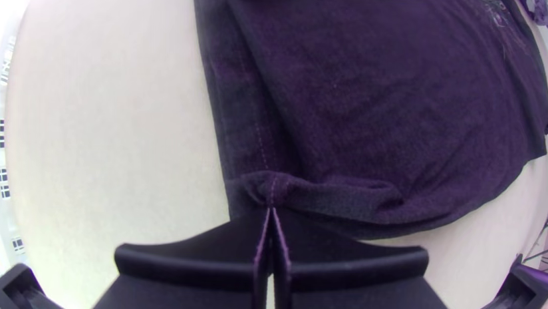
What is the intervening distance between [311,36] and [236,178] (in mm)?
107

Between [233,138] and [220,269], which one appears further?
[233,138]

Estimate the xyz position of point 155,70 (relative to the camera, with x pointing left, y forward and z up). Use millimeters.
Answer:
(80, 134, 57)

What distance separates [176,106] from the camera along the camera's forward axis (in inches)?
5.30

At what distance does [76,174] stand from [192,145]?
0.337 feet

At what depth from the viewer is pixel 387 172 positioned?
0.14 metres

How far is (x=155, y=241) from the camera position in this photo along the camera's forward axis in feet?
0.43

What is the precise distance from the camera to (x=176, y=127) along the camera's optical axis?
0.441 feet

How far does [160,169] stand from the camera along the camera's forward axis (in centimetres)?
13.3

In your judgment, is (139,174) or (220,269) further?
(139,174)

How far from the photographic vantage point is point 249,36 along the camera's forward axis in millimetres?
136

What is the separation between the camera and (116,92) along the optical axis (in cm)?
13.1

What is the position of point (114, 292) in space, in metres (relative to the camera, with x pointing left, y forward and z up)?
(0.033, 0.032, -0.029)

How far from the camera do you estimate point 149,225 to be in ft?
0.43

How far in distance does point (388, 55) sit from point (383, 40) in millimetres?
14

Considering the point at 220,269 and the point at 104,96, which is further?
the point at 104,96

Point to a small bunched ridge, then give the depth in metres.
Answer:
[339,198], 0.130 metres

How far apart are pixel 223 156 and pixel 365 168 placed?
0.09 meters
